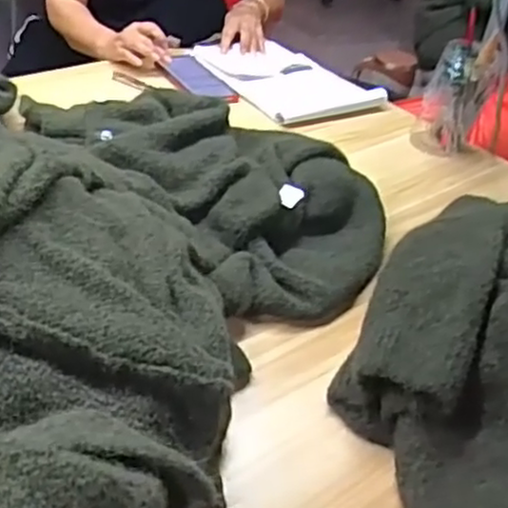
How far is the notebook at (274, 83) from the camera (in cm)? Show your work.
Opposite edges: (191, 51), (387, 98)
Physical size ~ 33.7 cm
Size in the image = sqrt((387 - 191)**2 + (98 - 51)**2) = 202 px
Focal length ~ 710 px
Depth = focal length * physical size / size in the image = 710 * 33.7 / 202 = 118.5 cm
